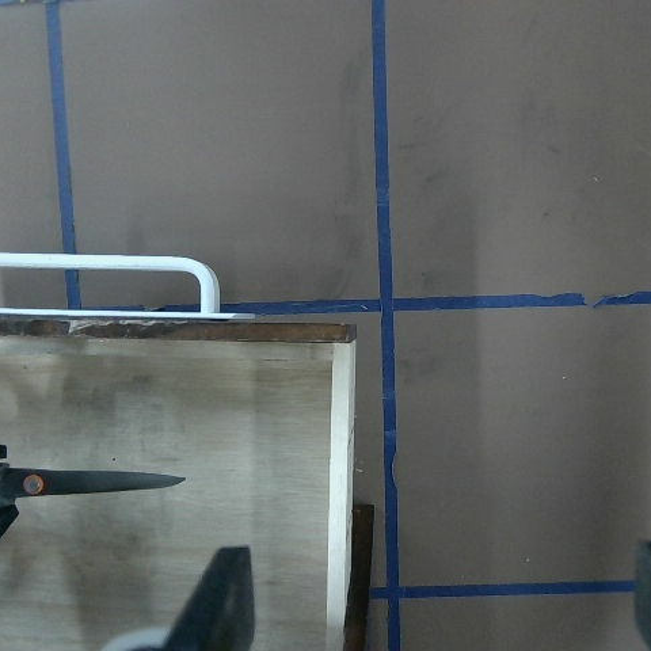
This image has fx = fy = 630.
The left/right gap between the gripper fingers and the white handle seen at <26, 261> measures 20.8 centimeters to the left.
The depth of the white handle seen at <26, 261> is 33.3 centimeters.
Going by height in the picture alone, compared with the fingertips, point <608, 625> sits lower.
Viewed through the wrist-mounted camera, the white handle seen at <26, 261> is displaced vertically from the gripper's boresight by 7.7 centimeters up.
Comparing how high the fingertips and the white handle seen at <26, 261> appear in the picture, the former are lower.
